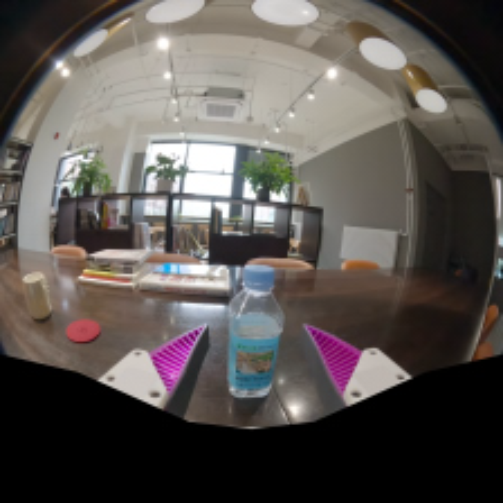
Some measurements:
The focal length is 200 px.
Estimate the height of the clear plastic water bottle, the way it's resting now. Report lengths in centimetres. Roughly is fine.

17 centimeters

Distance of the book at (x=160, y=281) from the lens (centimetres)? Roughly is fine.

53 centimeters

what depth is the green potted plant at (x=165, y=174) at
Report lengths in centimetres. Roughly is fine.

171 centimeters

